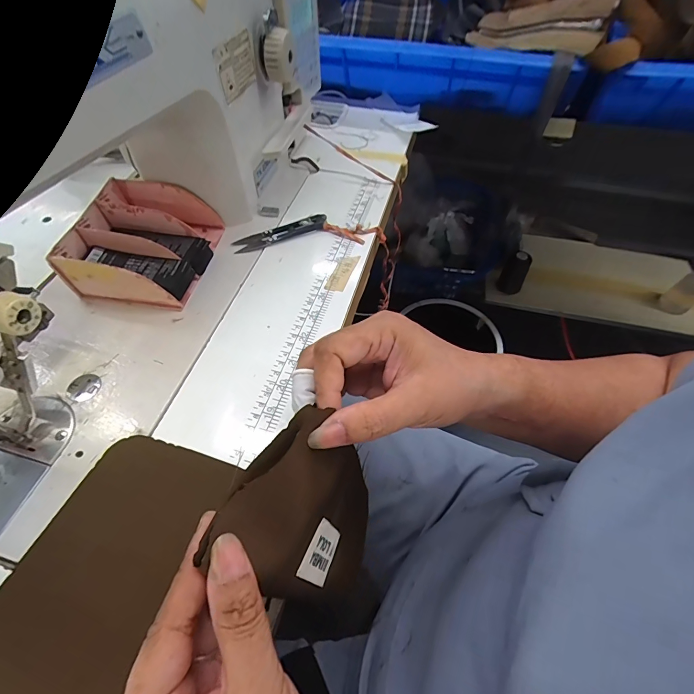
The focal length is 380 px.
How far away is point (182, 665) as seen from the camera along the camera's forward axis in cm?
14.9

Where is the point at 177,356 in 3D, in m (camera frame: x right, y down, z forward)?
(-0.142, 0.008, 0.316)

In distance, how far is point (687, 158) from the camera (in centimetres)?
57.6

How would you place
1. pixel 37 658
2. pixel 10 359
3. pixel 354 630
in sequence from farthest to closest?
1. pixel 354 630
2. pixel 10 359
3. pixel 37 658

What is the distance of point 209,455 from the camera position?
0.267 m

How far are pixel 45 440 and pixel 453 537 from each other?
1.072 ft

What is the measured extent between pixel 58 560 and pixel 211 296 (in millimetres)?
221

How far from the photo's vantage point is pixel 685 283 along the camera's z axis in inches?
35.35

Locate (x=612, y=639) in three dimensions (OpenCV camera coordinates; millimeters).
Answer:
(106, 117, 151)

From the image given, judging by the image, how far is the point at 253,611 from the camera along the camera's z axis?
15.7 centimetres

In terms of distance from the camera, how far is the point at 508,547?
0.861 ft

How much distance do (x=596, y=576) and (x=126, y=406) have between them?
0.309m

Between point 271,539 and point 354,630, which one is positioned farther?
point 354,630

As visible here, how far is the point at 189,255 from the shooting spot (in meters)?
0.349

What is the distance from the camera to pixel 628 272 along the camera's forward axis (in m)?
1.033

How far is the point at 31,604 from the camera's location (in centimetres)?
21.5

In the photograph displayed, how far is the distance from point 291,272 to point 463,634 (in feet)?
1.039

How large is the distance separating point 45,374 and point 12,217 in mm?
233

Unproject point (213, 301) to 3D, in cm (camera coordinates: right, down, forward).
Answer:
(-12.3, -4.2, 35.1)

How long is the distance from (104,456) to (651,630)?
1.030ft

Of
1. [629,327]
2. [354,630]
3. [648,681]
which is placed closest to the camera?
[648,681]

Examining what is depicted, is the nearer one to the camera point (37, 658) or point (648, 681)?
point (648, 681)

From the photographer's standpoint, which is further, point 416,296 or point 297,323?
point 416,296
